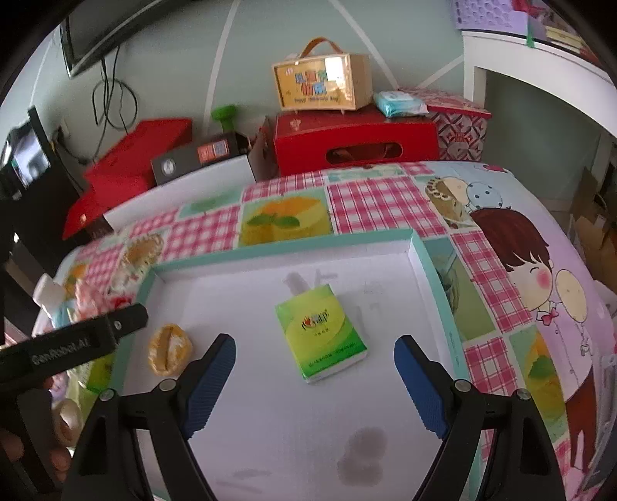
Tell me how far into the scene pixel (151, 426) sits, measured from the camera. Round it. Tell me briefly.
Close to 5 cm.
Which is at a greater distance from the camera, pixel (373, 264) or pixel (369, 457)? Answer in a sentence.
My answer is pixel (373, 264).
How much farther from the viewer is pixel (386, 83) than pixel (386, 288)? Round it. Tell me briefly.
by 28 cm
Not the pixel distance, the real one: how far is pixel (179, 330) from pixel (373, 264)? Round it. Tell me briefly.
About 19 cm.
